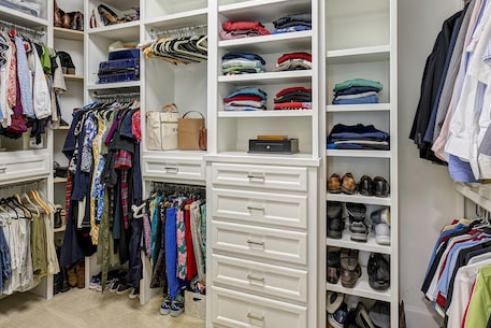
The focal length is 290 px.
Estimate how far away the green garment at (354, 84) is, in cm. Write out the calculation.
Edges: (334, 86), (382, 85)
Physical size across the view ≈ 27.7 cm
Apparent size = √((382 - 334)² + (86 - 85)²) = 48 px
Depth = focal length · physical size / apparent size = 290 · 27.7 / 48 = 167.4 cm
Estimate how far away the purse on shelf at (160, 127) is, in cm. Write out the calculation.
Edges: (166, 104), (166, 150)
Physical size across the view ≈ 32.9 cm
Apparent size = 150 - 104 = 46 px
Depth = focal length · physical size / apparent size = 290 · 32.9 / 46 = 207.4 cm
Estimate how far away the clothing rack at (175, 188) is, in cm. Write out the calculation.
Edges: (152, 188), (205, 191)
Physical size across the view ≈ 40.3 cm
Apparent size = √((205 - 152)² + (191 - 188)²) = 53 px
Depth = focal length · physical size / apparent size = 290 · 40.3 / 53 = 220.5 cm
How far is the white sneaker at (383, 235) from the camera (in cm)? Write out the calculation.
Edges: (382, 223), (382, 245)
Physical size across the view ≈ 12.1 cm
Apparent size = 245 - 223 = 22 px
Depth = focal length · physical size / apparent size = 290 · 12.1 / 22 = 159.5 cm
